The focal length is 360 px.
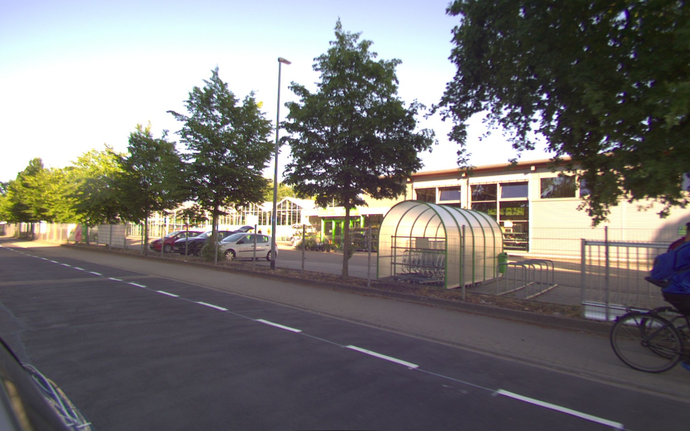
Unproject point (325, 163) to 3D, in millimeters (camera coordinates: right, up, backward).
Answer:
(-407, 1465, -10624)

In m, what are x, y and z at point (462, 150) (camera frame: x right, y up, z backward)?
(2.47, 1.25, -7.22)

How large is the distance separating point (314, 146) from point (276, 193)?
3675 mm

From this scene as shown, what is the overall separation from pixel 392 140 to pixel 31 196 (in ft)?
123

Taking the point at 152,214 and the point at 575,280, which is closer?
the point at 575,280

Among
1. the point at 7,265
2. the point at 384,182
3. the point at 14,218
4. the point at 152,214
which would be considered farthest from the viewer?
the point at 14,218

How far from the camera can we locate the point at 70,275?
11.5m

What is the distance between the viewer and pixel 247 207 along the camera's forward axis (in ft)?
49.3

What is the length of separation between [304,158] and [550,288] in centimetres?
830

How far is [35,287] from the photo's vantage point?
28.6 ft

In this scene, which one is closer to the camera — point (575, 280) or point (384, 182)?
point (384, 182)

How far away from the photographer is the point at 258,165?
48.3 feet

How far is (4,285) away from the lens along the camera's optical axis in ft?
29.7

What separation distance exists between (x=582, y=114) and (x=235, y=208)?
42.5 ft

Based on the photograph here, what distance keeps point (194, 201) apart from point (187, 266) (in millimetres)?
2905

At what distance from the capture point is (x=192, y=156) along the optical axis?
15.0 m

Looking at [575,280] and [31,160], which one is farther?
[31,160]

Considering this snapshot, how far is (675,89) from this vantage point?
178 inches

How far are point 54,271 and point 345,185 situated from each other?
10.5 meters

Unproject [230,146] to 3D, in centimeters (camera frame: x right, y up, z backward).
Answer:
(-413, 251, -1357)

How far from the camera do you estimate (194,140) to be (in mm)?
14256

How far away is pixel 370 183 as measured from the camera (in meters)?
11.6

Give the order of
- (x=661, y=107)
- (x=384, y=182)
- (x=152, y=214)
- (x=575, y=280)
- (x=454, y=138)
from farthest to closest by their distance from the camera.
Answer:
(x=152, y=214), (x=575, y=280), (x=384, y=182), (x=454, y=138), (x=661, y=107)
